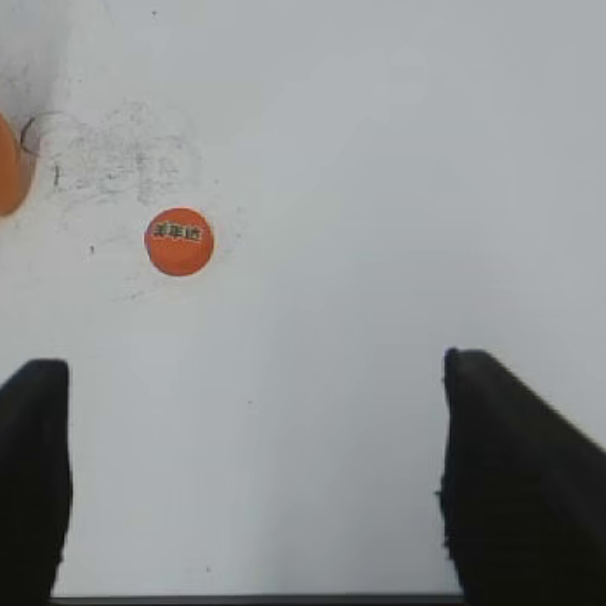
The arm's lateral step to align the jaws with the cap at column 177, row 242 is 31 mm left.
The approach-axis offset between the TCP and the cap at column 177, row 242 is 234 mm.
